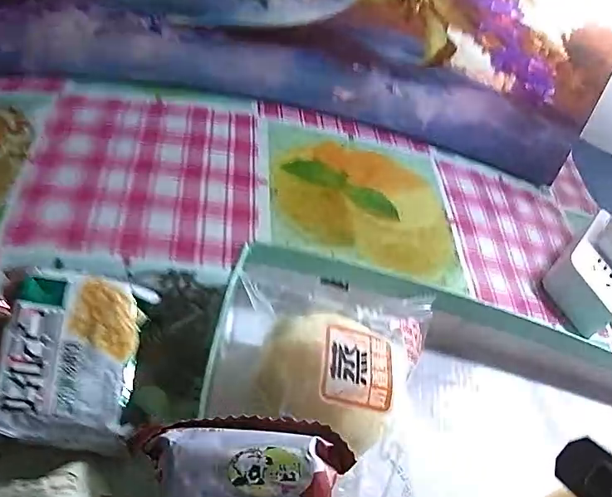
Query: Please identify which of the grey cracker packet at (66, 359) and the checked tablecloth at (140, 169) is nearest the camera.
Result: That would be the grey cracker packet.
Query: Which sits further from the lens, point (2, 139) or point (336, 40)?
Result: Looks like point (336, 40).
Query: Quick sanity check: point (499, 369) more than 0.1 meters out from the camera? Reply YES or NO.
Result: YES
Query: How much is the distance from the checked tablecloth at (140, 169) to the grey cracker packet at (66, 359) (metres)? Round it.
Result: That's roughly 0.13 meters.
